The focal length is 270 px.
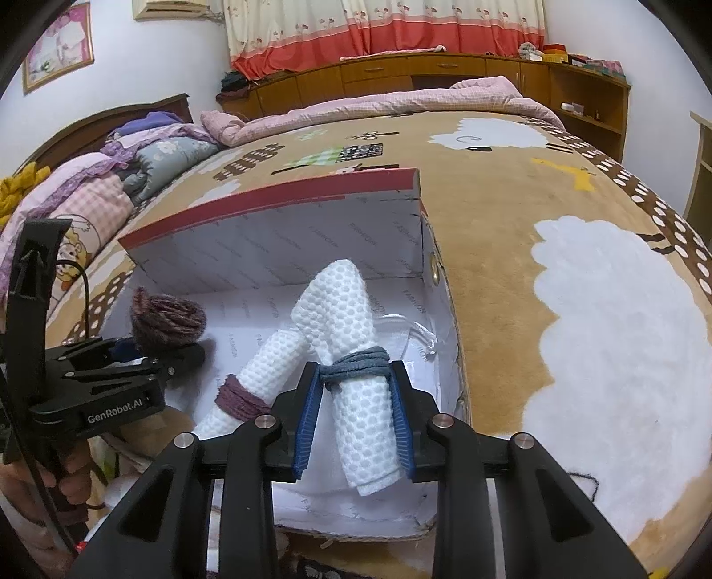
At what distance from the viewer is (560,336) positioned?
0.474 feet

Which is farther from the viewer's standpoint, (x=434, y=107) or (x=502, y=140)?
(x=434, y=107)

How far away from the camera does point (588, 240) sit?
0.198 meters

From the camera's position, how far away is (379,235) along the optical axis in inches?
6.70

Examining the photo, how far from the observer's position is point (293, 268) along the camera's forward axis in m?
0.207

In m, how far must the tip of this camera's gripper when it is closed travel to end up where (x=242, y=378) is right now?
0.064

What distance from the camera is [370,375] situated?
0.106 metres

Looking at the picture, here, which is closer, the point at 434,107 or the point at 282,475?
the point at 282,475

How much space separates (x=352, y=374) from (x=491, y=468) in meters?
0.064

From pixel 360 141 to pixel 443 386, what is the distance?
58.3 cm

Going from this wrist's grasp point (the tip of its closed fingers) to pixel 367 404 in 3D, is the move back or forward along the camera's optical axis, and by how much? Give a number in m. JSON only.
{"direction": "back", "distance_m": 0.030}

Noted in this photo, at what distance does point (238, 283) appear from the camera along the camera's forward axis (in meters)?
0.227

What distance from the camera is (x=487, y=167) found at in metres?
0.345

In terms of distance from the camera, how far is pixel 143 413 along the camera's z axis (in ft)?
0.333

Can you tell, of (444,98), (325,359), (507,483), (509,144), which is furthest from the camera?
(444,98)

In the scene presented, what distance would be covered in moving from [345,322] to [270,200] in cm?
9.3

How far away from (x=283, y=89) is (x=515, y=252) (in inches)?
96.32

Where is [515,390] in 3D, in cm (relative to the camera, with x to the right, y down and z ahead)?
(9.1, 5.2, 13.1)

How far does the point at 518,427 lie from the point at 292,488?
4.98 inches

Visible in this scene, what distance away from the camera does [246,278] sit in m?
0.222

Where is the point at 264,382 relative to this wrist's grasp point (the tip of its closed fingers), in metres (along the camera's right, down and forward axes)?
(-0.051, 0.009, 0.009)

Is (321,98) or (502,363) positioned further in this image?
(321,98)

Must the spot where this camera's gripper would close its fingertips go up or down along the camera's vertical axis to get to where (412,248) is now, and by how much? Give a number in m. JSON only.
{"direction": "up", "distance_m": 0.070}

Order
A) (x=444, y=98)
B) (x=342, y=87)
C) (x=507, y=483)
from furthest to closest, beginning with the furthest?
(x=342, y=87), (x=444, y=98), (x=507, y=483)

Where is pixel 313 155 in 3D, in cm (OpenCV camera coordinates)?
(-9.8, -32.4, 55.0)

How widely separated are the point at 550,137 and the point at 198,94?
2509 mm

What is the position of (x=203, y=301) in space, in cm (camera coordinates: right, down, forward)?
(-14.7, 0.2, 23.5)
